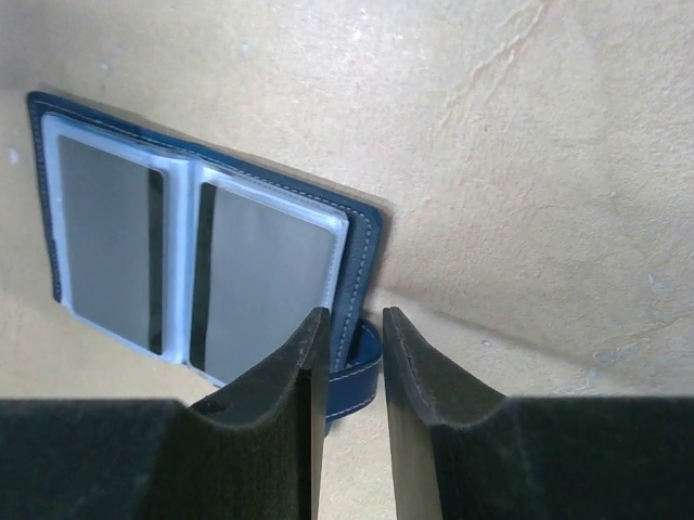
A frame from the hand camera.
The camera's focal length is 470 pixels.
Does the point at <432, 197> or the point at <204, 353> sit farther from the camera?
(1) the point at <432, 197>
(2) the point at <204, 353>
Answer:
2
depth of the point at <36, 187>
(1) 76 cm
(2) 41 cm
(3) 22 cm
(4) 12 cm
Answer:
3
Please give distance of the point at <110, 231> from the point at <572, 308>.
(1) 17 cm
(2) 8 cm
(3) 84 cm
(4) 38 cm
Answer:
1
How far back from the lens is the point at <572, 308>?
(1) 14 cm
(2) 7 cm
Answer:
1
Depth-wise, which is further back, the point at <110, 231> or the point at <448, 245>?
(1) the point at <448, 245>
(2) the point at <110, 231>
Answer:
2
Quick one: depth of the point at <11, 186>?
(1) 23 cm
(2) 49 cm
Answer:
1
